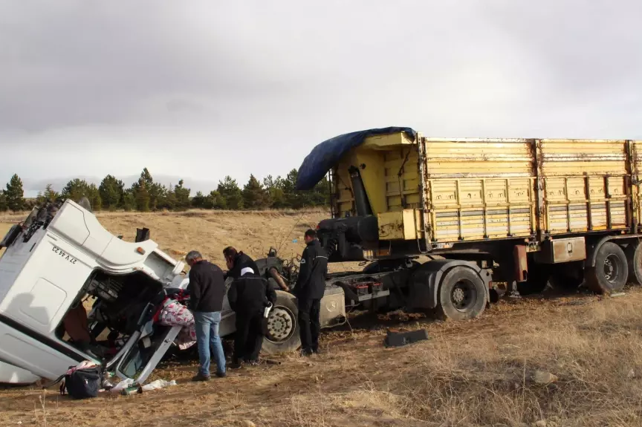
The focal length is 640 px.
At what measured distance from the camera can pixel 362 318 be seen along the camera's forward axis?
465 inches

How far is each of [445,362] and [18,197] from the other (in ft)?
115

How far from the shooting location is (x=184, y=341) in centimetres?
817

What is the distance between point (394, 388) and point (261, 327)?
2.61 m

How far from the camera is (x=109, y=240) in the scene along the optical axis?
24.8 feet

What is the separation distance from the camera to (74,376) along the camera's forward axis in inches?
273

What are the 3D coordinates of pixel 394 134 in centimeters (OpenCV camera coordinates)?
(117, -126, 1022)

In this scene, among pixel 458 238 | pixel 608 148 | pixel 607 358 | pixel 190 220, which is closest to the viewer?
pixel 607 358

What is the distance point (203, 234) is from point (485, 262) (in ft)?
48.4

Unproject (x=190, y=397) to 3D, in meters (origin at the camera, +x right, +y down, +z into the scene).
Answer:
(-1.39, 1.96, 6.76)

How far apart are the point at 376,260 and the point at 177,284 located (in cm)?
364

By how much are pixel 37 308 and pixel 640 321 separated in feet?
24.7

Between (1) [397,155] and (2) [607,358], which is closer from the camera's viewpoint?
(2) [607,358]

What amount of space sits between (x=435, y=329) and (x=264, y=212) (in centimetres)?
2107

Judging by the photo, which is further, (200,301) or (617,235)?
(617,235)

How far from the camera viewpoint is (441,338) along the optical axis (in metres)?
9.01

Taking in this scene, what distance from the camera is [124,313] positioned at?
8443mm

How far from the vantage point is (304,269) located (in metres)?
8.68

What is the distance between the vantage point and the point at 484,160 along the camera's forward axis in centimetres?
1094

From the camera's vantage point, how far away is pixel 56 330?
26.1ft

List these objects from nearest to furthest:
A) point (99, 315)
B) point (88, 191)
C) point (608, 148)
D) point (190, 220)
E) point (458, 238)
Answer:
1. point (99, 315)
2. point (458, 238)
3. point (608, 148)
4. point (190, 220)
5. point (88, 191)

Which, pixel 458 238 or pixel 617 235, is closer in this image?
pixel 458 238

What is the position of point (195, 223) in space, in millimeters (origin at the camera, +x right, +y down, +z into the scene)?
(-5044, 395, 25749)
